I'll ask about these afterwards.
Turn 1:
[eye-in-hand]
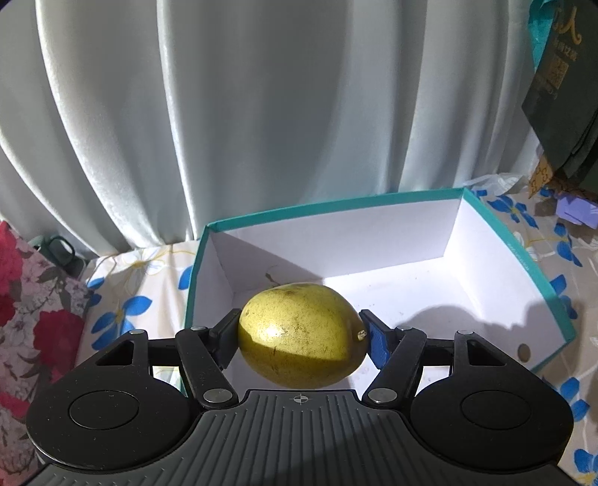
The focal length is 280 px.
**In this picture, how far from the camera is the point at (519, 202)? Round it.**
About 16 in.

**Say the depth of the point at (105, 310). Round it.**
Depth: 13 in.

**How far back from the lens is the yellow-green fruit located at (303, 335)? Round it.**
4 in, roughly.

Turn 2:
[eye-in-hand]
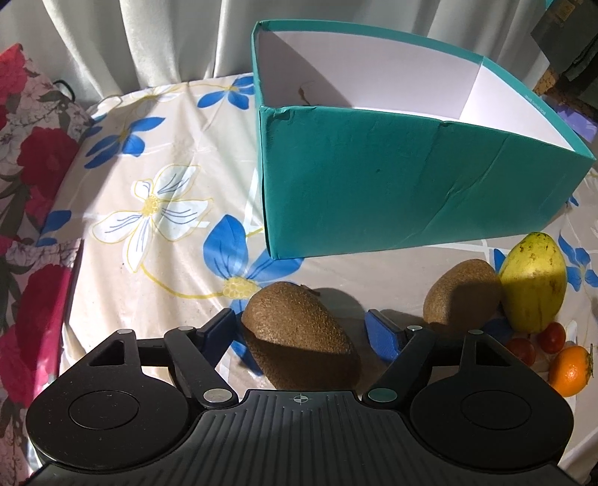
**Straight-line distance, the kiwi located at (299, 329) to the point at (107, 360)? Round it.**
The distance is about 3 in.

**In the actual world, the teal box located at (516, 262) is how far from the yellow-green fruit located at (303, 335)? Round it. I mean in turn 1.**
9 in or so.

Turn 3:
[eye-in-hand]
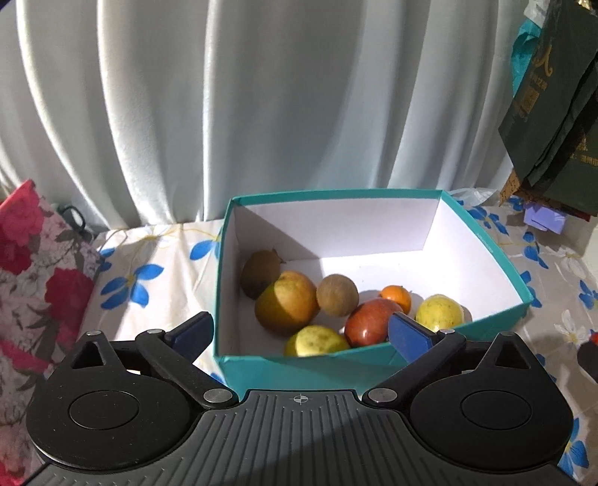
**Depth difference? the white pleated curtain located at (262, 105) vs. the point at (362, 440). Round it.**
12 in behind.

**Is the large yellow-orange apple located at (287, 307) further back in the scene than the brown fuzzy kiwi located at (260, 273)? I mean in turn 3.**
no

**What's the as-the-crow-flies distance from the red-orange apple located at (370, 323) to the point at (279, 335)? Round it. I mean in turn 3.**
Roughly 4 in in a straight line.

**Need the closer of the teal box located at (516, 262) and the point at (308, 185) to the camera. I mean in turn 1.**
Should be the teal box located at (516, 262).

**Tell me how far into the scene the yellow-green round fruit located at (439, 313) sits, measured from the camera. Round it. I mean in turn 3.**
About 10 in from the camera.

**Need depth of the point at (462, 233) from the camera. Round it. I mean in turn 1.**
I'd estimate 11 in.

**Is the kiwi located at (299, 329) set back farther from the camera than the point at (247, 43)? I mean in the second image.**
no

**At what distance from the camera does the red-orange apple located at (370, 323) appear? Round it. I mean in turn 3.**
Close to 10 in.

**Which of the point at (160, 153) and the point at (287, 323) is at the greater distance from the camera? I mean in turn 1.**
It's the point at (160, 153).

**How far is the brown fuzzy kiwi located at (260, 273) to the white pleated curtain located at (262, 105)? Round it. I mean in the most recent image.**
Roughly 9 in in a straight line.

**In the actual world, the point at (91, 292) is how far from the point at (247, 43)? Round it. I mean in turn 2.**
Looks like 14 in.

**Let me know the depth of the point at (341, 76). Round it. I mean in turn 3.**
The point at (341, 76) sits about 14 in away.

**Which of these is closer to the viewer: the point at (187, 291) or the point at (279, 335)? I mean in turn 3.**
It looks like the point at (279, 335) is nearer.

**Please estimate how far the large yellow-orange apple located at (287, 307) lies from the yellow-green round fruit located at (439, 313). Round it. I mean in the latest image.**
It comes to 6 in.

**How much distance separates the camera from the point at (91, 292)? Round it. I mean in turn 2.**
6 in.

